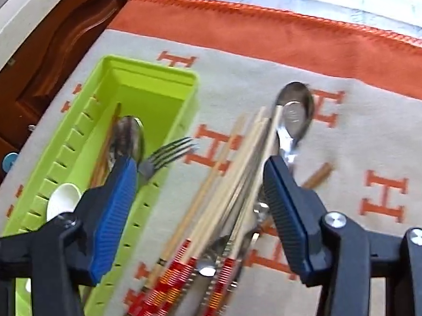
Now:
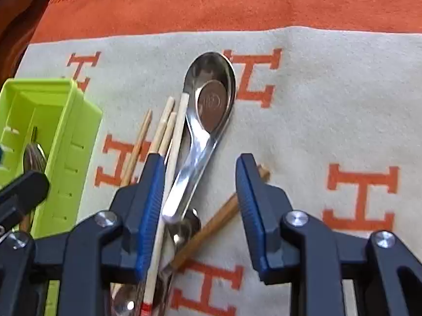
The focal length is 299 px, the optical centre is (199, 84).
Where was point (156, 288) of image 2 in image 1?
[240, 247]
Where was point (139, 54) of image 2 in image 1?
[235, 69]
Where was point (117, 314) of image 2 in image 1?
[195, 272]
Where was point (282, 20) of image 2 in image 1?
[345, 73]
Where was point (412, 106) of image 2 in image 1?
[419, 144]
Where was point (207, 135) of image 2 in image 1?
[290, 138]
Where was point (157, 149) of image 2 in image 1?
[252, 143]
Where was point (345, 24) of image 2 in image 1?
[385, 85]
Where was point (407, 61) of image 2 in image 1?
[419, 117]
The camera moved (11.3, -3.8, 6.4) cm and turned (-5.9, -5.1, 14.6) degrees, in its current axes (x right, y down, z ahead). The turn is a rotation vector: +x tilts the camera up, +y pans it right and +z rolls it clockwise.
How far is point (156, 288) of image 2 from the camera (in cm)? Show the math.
In image 1: (240, 247)
Lens distortion: too large to triangulate
Depth by eye ≈ 16.4 cm
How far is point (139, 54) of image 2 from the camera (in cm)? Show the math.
In image 1: (235, 69)
Lens distortion: small
With the camera's turn undone = (235, 69) rotated by (5.9, 5.1, -14.6) degrees = (254, 25)
Parallax in x = 254 − 139 = 115 px
Pixels from centre = 254 − 199 = 55 px
Depth = (focal length × move right − pixels from centre × move ahead) ÷ parallax = (299 × 11.3 − 55 × 6.4) ÷ 115 = (3378.7 − 352) ÷ 115 = 3026.7 ÷ 115 = 26.3 cm
